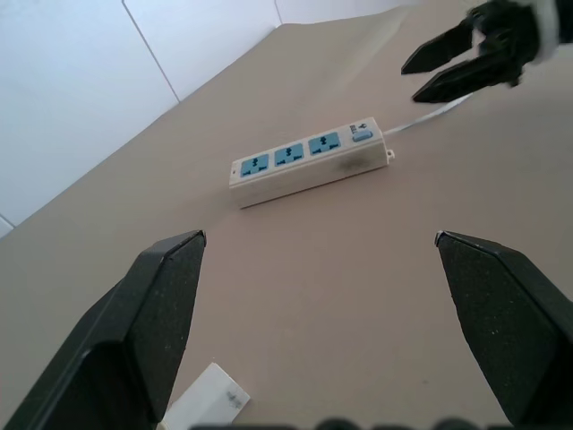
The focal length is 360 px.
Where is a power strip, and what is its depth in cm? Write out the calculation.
Pixel: (345, 151)
Edges: (229, 186), (383, 140)
Size in pixels = √((383 − 229)² + (186 − 140)²) = 161 px
True size ≈ 17.5 cm
Distance = focal length × true size / size in pixels = 360 × 17.5 / 161 = 39.1 cm
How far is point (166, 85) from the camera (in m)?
0.780
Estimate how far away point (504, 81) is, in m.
0.305
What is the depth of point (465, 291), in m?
0.089
